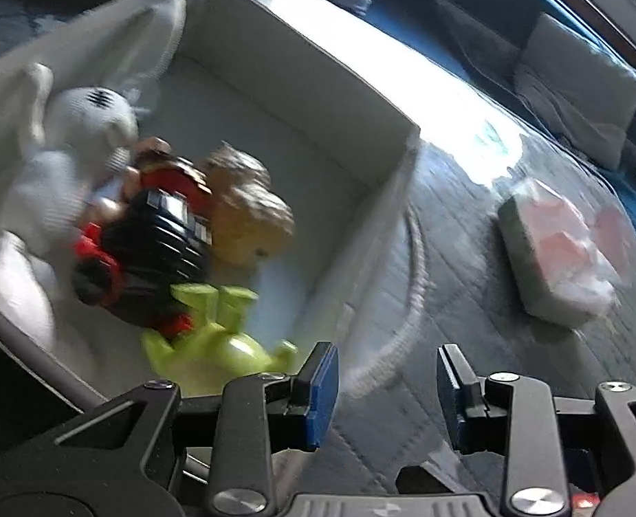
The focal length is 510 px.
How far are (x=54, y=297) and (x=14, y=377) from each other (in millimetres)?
38

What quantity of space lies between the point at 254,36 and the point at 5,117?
0.197 m

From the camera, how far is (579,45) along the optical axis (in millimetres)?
1679

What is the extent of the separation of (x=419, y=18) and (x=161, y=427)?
184.6 cm

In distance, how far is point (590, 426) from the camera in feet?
0.286

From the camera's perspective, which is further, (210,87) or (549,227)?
(549,227)

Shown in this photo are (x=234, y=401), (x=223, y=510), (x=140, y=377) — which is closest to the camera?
(x=223, y=510)

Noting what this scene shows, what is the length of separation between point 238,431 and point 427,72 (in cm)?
58.2

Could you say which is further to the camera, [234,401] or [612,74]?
[612,74]

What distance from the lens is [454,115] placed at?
0.552 meters

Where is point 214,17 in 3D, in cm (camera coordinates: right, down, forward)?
(-8.0, -17.3, 34.0)

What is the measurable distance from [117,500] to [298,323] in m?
0.215

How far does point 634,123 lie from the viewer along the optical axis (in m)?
1.928

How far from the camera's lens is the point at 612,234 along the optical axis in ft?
1.355

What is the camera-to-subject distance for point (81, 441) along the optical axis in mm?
79

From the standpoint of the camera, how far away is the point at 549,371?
1.227ft

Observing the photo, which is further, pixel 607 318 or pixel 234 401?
pixel 607 318

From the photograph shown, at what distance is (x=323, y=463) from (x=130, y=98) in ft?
0.728

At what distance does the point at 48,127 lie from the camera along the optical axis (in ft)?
0.694

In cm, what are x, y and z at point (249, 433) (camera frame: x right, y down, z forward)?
(-1.2, 3.0, 8.5)

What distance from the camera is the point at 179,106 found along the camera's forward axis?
0.326 m

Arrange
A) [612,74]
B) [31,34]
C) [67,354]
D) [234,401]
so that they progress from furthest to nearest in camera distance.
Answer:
[612,74] → [31,34] → [67,354] → [234,401]

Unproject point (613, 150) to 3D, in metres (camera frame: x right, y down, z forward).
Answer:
(1.194, -0.438, 1.809)
